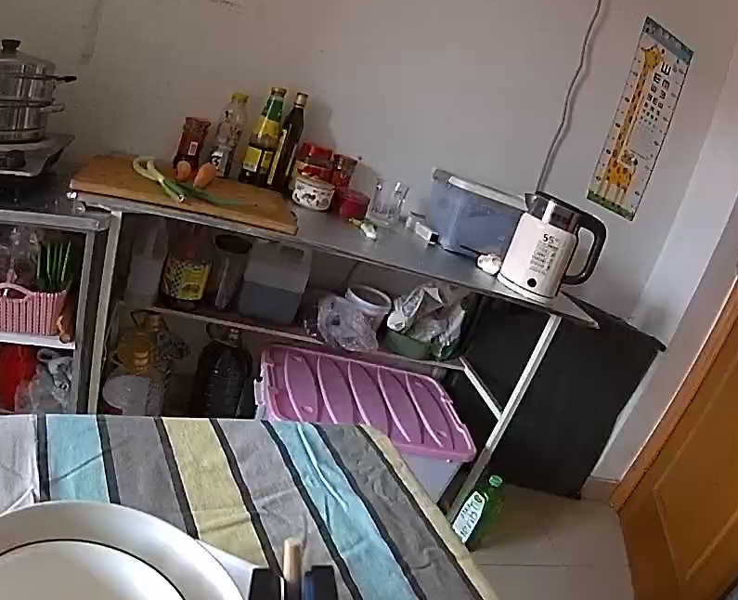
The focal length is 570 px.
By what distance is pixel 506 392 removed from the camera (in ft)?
4.865

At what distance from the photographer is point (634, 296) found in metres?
1.987

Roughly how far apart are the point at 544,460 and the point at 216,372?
1154 mm

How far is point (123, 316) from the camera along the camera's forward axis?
1349 millimetres

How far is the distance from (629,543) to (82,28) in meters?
2.335

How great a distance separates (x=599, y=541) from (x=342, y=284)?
1266mm

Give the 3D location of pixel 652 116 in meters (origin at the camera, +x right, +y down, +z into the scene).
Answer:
(0.957, -0.665, 1.704)

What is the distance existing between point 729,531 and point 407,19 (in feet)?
5.293

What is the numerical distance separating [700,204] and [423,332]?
1.147 meters

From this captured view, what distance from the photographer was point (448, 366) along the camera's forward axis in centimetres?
165.2

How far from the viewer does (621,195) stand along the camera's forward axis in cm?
179.5

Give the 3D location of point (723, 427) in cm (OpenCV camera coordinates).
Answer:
(115.1, 32.7, 154.8)

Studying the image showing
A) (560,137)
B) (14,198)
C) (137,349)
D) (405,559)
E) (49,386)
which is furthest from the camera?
(560,137)

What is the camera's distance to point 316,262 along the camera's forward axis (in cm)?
156.4

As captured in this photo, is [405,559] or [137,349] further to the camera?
[137,349]

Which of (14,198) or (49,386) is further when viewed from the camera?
(49,386)

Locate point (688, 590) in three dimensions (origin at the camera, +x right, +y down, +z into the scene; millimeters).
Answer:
(967, 758, 1316)

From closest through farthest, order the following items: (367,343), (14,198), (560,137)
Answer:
(14,198)
(367,343)
(560,137)

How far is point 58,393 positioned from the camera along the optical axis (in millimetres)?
1176

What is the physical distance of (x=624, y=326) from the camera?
1.747 m

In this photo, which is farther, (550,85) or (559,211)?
(550,85)

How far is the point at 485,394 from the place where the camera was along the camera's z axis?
1523mm

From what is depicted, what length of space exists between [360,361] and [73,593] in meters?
1.395
